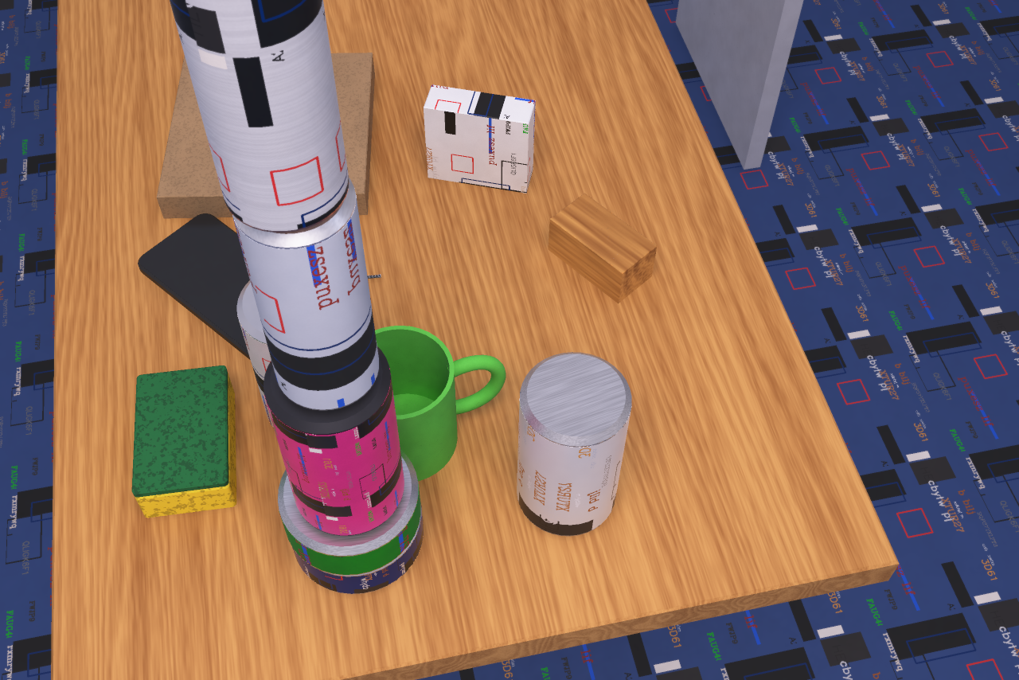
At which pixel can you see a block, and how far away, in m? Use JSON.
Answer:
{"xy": [601, 248], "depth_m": 0.863}

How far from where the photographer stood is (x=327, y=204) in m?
0.480

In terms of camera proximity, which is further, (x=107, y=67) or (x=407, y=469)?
(x=107, y=67)

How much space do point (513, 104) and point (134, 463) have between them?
382 mm

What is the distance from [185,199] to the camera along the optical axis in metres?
0.906

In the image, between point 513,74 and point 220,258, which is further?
point 513,74

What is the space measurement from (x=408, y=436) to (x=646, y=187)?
329 millimetres

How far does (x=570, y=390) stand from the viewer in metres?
0.686

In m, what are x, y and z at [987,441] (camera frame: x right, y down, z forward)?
(0.761, 0.162, 1.862)

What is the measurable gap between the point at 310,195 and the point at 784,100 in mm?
1997

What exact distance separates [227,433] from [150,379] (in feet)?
0.232

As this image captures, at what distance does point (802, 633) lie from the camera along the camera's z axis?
1671mm

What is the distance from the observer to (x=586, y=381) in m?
0.690

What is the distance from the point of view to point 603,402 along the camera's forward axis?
0.681 meters

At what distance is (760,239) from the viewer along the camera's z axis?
82.93 inches

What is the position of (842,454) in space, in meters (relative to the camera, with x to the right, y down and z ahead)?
(0.229, 0.079, 0.804)

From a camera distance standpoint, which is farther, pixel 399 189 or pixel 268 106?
pixel 399 189

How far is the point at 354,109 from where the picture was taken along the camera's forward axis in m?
0.961
